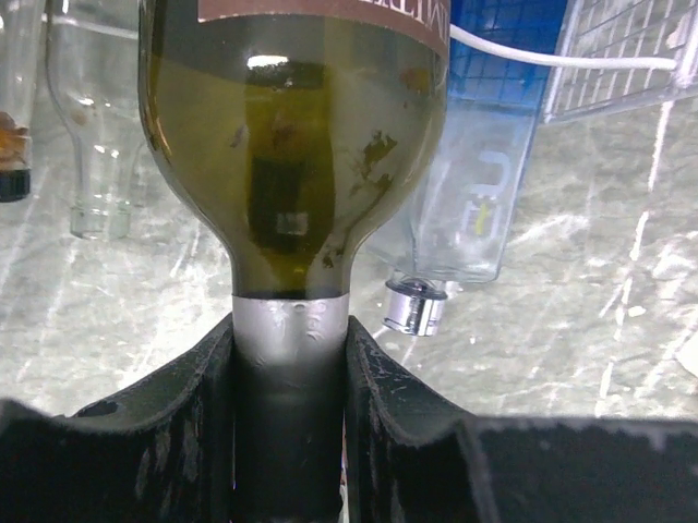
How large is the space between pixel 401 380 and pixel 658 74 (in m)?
0.15

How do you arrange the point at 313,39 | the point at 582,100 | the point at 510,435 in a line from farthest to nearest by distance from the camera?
1. the point at 582,100
2. the point at 313,39
3. the point at 510,435

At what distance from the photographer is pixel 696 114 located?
291mm

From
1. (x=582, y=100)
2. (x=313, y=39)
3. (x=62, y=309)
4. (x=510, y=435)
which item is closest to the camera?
(x=510, y=435)

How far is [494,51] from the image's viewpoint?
17.9cm

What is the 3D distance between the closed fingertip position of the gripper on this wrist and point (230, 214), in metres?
0.05

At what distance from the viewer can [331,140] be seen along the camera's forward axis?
104mm

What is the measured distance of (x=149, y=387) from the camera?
84mm

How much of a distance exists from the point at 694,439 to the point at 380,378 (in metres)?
0.06

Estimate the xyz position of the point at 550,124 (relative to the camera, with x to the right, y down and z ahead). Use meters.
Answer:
(0.108, -0.074, 0.261)

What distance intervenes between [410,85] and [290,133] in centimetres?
3.1

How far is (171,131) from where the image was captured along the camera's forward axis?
0.357 feet

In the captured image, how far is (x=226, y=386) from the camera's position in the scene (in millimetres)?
101

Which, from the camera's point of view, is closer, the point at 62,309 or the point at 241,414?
the point at 241,414

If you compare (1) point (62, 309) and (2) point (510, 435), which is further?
(1) point (62, 309)

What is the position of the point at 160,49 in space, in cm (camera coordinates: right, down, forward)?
(-4.3, -4.9, 10.5)

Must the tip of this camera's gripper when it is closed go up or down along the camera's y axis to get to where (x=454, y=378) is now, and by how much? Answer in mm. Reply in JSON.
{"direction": "down", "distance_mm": 60}

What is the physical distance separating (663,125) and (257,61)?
28.5 centimetres

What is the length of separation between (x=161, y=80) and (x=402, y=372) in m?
0.09

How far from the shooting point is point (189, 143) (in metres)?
0.11

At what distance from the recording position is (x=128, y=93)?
27.1cm

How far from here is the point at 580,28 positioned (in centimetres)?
21.6

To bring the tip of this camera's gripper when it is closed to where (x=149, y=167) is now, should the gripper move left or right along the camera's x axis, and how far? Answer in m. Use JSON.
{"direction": "left", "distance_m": 0.106}

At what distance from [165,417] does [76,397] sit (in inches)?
11.99

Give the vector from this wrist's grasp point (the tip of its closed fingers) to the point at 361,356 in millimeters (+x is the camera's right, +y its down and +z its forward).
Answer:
(20, 2, -46)

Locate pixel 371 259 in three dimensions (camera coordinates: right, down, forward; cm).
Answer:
(1.4, -0.1, 30.0)

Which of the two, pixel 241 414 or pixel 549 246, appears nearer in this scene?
pixel 241 414
